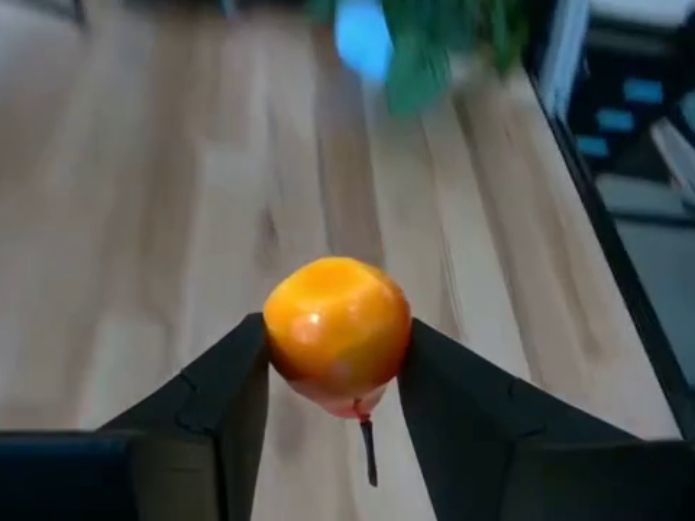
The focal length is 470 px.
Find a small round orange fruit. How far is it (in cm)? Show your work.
Position in the image: (338, 332)
Opposite edges: (309, 399), (411, 314)
Span in the image = √((411 − 309)² + (399 − 314)²) = 133 px
Physical span ≈ 2.7 cm
Distance from the camera = focal length × physical span / span in the image = 470 × 2.7 / 133 = 9.5 cm
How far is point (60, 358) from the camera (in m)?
0.255
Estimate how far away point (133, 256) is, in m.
0.296
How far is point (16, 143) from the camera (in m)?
0.327
